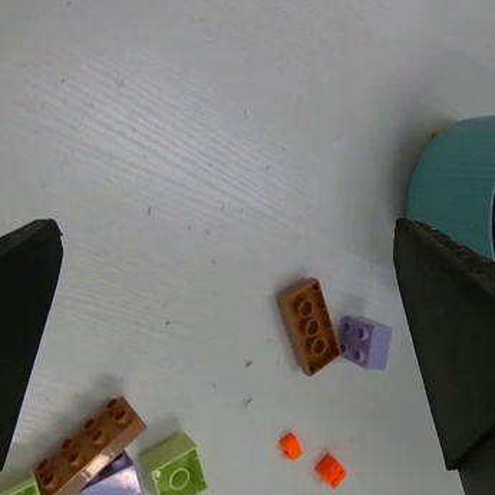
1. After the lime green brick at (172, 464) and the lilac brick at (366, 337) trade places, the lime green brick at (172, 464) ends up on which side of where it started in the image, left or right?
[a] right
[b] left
[a] right
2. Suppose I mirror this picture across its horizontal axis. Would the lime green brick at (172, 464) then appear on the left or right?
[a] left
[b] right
[a] left
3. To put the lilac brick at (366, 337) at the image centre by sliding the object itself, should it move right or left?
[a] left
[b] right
[a] left
